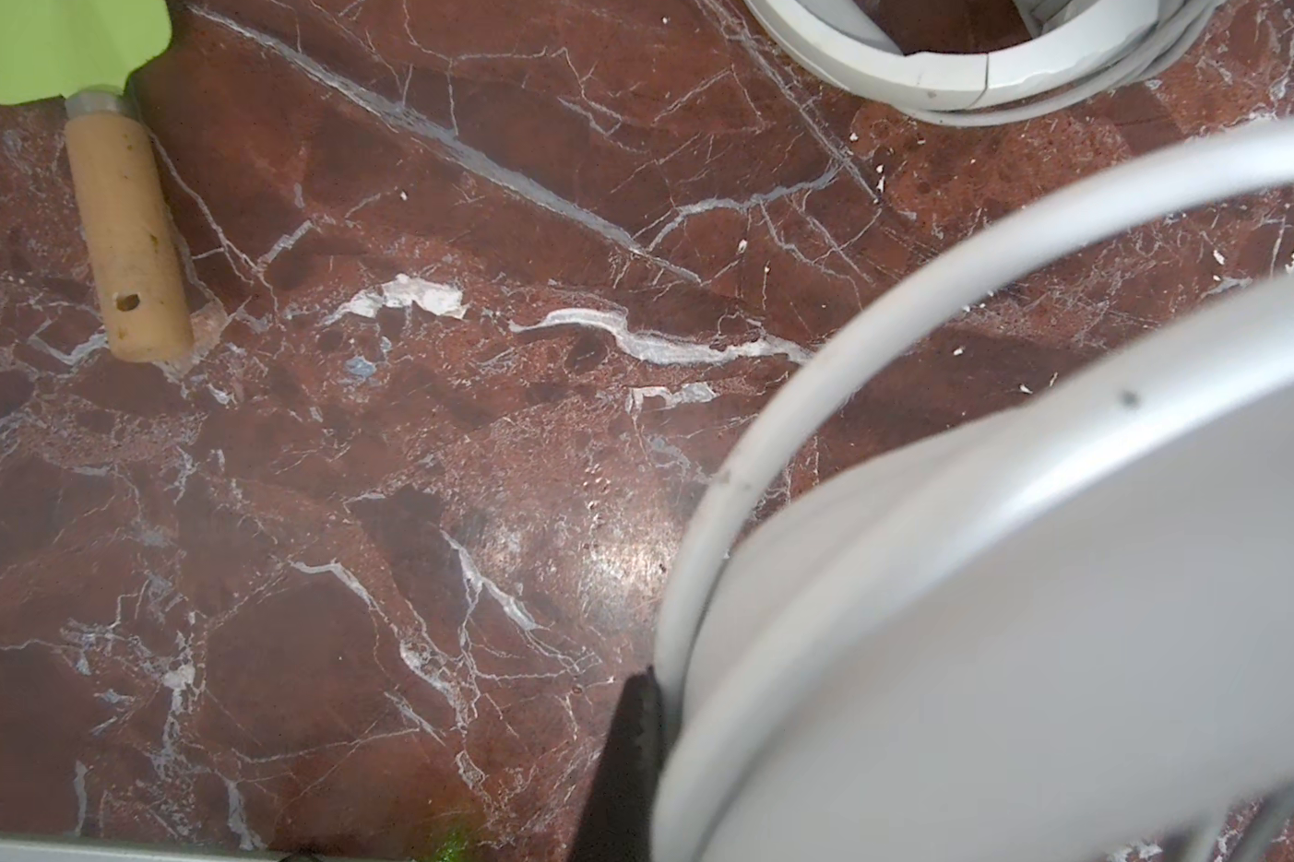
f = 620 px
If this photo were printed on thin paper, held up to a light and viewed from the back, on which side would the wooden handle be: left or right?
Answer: right
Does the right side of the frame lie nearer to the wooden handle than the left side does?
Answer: no
